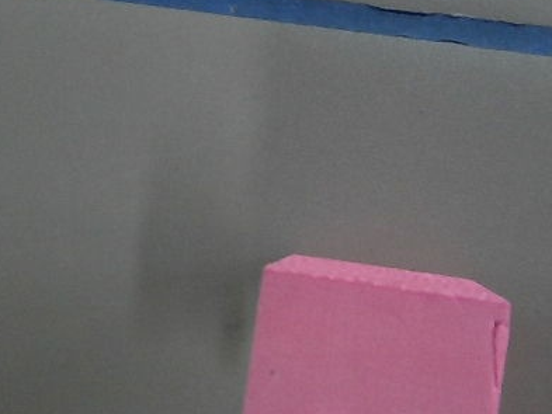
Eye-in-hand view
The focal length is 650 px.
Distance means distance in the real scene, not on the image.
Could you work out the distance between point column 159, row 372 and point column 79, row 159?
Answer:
Somewhere around 7.8 cm.
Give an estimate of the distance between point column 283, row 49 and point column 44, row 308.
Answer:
I get 12.1 cm.
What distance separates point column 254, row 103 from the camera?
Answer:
Looks like 22.3 cm.
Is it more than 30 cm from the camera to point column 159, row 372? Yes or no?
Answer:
no
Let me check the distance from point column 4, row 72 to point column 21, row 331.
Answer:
~9.1 cm
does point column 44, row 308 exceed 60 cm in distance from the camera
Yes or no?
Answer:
no
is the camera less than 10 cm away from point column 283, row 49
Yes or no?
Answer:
no
